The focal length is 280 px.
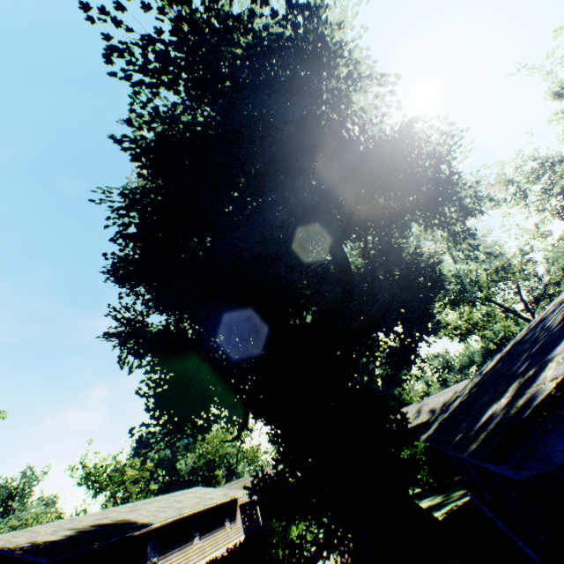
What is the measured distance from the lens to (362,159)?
15.4 m

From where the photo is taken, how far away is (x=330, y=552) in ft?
38.3

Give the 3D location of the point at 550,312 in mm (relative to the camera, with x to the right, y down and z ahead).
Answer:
(6066, 687, 6375)

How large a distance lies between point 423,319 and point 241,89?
1959 centimetres

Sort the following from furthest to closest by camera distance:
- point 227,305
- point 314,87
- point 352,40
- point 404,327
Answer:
point 227,305, point 404,327, point 352,40, point 314,87

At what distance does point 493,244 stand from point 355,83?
36.0 ft

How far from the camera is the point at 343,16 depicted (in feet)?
26.8

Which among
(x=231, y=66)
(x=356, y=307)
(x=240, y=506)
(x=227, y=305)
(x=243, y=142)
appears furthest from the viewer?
(x=240, y=506)

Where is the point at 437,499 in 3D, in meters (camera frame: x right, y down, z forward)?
(10.13, 14.15, 18.38)

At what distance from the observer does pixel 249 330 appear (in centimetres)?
1650

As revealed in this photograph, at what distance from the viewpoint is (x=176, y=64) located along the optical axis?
968 centimetres

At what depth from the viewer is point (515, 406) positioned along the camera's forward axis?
5.30 feet

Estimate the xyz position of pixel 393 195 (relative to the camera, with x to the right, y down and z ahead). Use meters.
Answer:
(5.79, -4.51, 14.66)

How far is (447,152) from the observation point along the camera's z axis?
17.2 meters

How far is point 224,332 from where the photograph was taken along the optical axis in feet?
50.1

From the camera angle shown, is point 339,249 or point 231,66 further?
point 339,249

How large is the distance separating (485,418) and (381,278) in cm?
1807

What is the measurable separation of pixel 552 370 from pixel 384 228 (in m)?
13.3

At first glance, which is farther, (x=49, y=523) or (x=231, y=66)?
(x=49, y=523)

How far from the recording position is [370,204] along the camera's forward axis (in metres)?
13.8

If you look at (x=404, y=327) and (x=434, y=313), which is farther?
(x=434, y=313)

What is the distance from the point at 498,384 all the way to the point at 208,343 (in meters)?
15.8

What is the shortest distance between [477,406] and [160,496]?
34945mm
